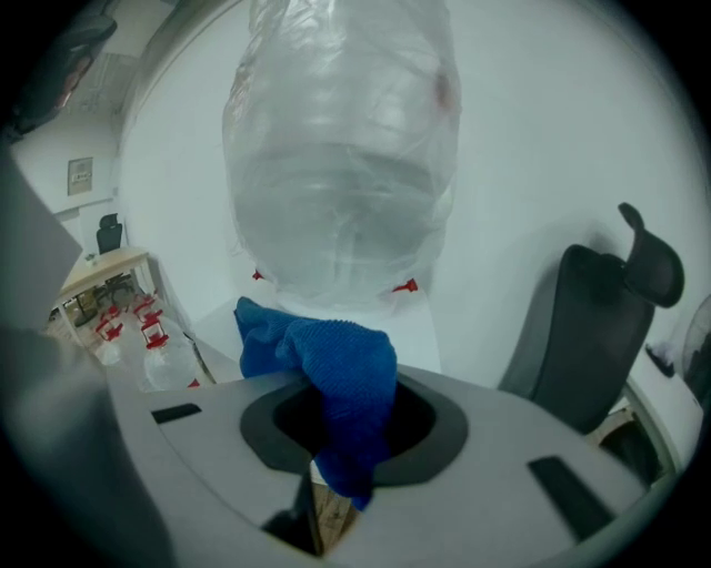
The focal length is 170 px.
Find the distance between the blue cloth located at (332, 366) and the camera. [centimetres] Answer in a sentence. Seen from the camera, the blue cloth located at (332, 366) lies at a depth of 7.0 cm.
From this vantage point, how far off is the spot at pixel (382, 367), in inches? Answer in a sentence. Measured from the camera, the spot at pixel (382, 367) is 2.9 in away.
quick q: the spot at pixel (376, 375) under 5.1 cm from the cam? no
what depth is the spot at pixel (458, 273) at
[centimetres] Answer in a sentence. In this image, the depth of the spot at pixel (458, 273) is roughly 30.0 cm.
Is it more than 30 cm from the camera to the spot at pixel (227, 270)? yes
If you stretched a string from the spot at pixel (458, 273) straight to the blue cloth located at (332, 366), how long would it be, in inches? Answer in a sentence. As the crow flies, the spot at pixel (458, 273) to the blue cloth located at (332, 366) is 12.4 in.
